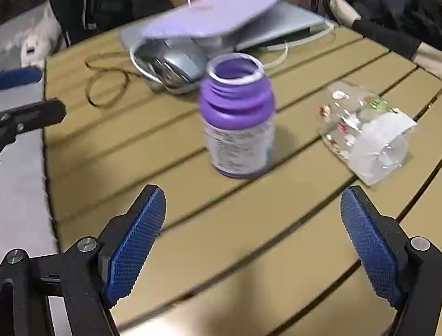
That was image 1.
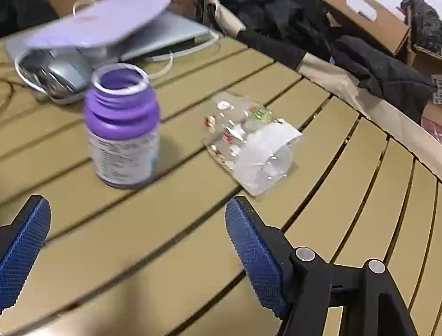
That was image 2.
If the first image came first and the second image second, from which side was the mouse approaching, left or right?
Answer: right
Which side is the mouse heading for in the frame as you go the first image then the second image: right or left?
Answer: left
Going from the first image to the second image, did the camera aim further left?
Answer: no
